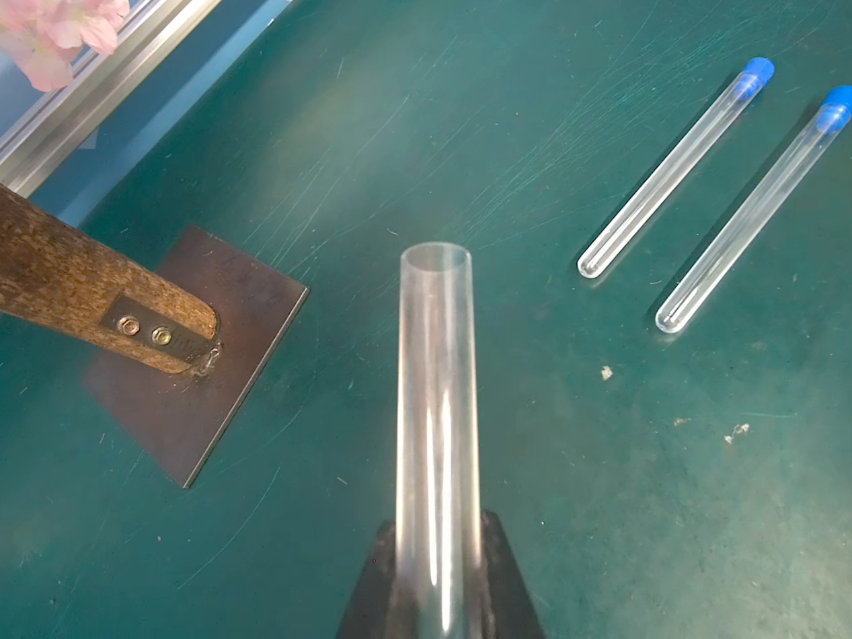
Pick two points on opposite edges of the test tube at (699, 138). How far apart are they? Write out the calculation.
Real size: about 16.1 cm
Edge pixels: (582, 274), (768, 59)
Size in pixels = sqrt((768 - 582)^2 + (274 - 59)^2) = 284 px
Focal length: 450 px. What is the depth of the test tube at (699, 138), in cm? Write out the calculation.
Depth = focal length * real size / size in pixels = 450 * 16.1 / 284 = 25.5 cm
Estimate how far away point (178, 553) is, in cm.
26.3
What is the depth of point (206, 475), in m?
0.278
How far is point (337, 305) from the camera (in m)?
0.296
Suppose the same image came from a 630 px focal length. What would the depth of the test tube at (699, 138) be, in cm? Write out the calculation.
Depth = focal length * real size / size in pixels = 630 * 16.1 / 284 = 35.7 cm
